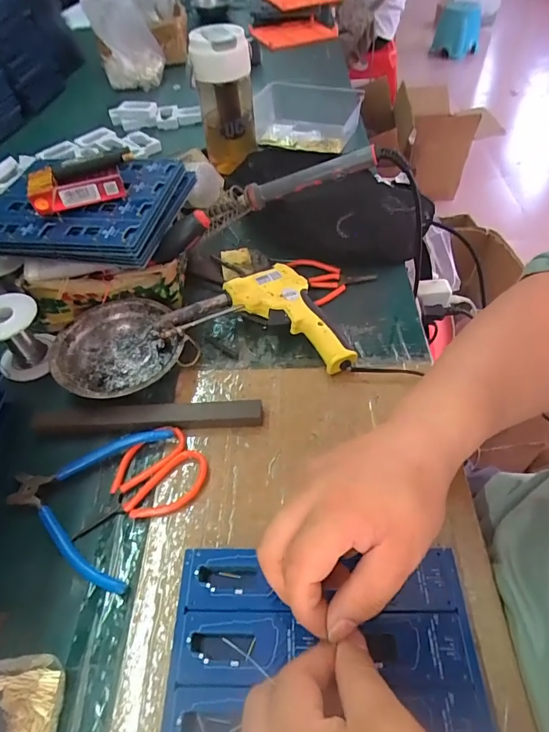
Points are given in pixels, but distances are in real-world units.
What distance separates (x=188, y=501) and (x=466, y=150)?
1824 mm

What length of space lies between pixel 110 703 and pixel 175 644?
5.6cm

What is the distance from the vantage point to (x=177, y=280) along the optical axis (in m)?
0.48

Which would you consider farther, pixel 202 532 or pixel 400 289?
pixel 400 289

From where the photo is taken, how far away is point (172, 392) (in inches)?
17.22

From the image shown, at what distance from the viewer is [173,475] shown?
0.37 metres

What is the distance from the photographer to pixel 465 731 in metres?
0.24

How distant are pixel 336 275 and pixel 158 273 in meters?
0.20

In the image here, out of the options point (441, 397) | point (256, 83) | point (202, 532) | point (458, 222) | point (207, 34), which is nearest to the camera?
point (441, 397)

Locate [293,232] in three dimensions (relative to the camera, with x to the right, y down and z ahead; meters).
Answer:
(0.024, -0.173, 0.559)

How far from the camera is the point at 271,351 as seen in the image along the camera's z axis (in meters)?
0.46

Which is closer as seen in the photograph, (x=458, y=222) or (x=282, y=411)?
(x=282, y=411)

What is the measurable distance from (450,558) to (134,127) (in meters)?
0.86

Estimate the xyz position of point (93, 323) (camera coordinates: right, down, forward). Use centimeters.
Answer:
(-19.0, -4.4, 45.4)

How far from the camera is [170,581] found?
0.32 m

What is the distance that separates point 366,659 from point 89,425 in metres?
0.30

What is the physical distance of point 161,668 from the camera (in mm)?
289

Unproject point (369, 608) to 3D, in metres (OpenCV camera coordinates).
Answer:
(0.050, 0.129, 0.230)

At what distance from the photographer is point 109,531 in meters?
0.35

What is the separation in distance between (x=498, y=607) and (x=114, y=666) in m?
0.27

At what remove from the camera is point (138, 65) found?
0.92 m

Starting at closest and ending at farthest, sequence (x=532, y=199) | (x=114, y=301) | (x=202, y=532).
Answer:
(x=202, y=532) < (x=114, y=301) < (x=532, y=199)

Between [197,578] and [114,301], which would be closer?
[197,578]
